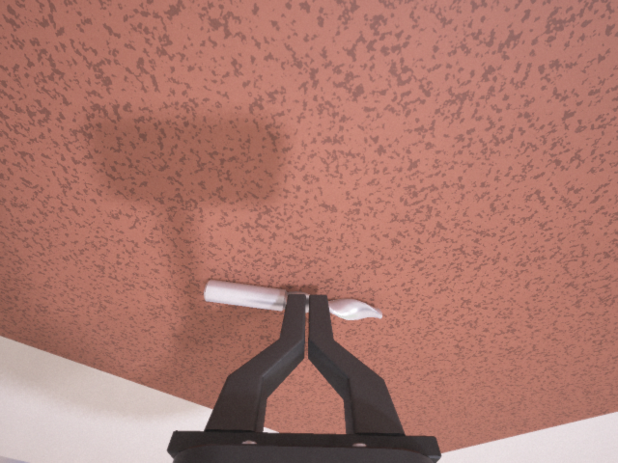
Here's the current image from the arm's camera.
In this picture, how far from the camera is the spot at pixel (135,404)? 274 millimetres
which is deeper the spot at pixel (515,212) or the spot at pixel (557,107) the spot at pixel (515,212)
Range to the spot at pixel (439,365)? 200 millimetres
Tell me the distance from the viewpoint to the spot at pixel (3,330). 196 millimetres
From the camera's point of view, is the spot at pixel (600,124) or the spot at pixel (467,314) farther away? the spot at pixel (467,314)
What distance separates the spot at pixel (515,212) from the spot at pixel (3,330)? 337 millimetres
